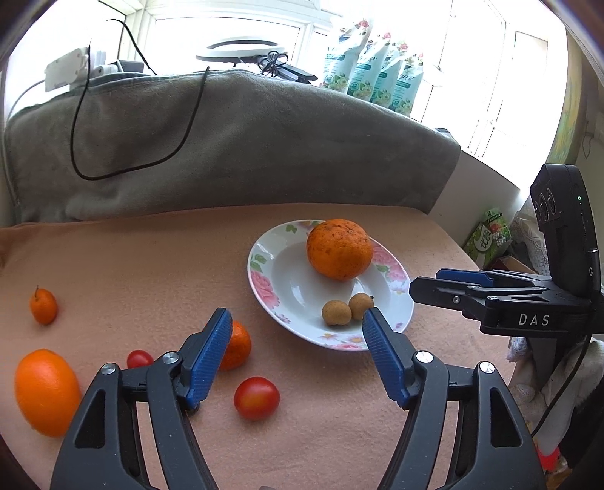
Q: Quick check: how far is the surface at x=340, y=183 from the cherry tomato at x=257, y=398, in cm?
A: Close to 31.2 centimetres.
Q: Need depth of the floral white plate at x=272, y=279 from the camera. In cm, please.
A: Approximately 22.7 centimetres.
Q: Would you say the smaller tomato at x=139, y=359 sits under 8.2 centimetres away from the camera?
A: no
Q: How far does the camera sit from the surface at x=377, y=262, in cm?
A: 27.6 centimetres or so.
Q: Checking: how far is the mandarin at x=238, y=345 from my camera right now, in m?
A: That's 0.156 metres.
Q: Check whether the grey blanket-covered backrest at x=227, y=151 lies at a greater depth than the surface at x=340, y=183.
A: no
